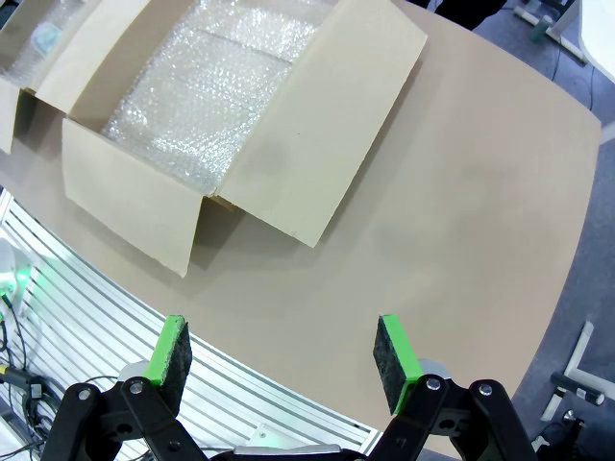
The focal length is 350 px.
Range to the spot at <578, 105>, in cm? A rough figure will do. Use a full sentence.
From the viewpoint of this photo, the spot at <578, 105> is 43 centimetres away.
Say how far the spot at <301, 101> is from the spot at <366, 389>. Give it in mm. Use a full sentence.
A straight line from the spot at <301, 101> to the spot at <366, 389> would be 356 millimetres long.
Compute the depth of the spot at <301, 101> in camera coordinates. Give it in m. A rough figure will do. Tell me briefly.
The spot at <301, 101> sits 0.37 metres from the camera.
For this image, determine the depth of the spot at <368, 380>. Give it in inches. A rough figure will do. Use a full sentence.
From the lens, the spot at <368, 380> is about 16 inches away.
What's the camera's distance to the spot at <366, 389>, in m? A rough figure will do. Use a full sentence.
In camera coordinates, the spot at <366, 389> has a depth of 0.41 metres.
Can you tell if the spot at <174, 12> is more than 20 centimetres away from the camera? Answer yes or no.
yes
